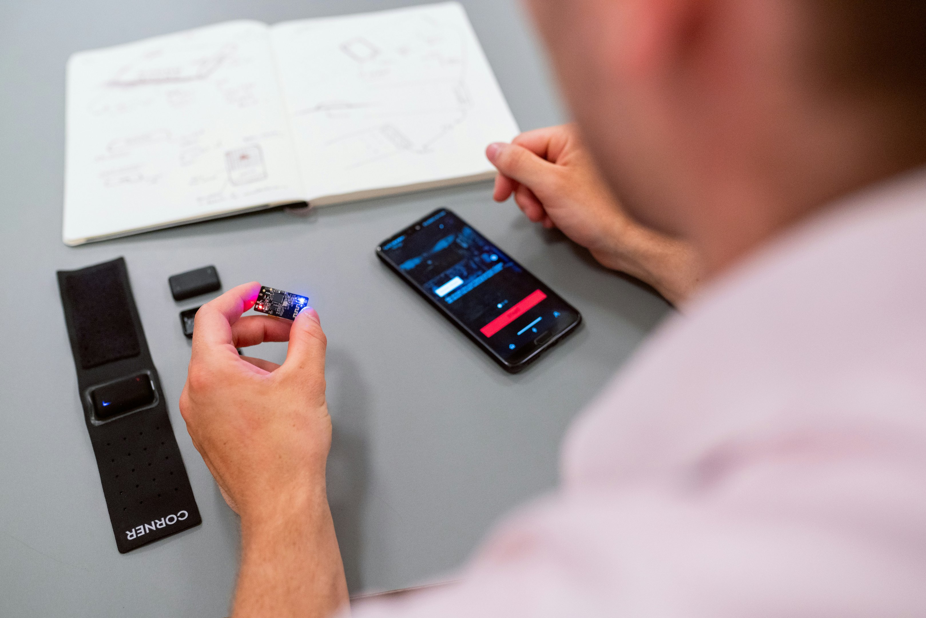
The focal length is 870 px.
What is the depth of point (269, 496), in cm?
55.5
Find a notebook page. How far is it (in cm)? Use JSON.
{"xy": [174, 132], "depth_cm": 76.9}
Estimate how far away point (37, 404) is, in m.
0.62
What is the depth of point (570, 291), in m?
0.69
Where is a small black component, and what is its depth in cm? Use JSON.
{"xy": [122, 396], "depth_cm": 61.3}
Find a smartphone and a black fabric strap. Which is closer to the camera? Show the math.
Smartphone: pixel (480, 288), depth ≈ 67.7 cm
Black fabric strap: pixel (124, 408), depth ≈ 61.1 cm
Compare the depths: 61.1 < 67.7
Closer to the camera: black fabric strap
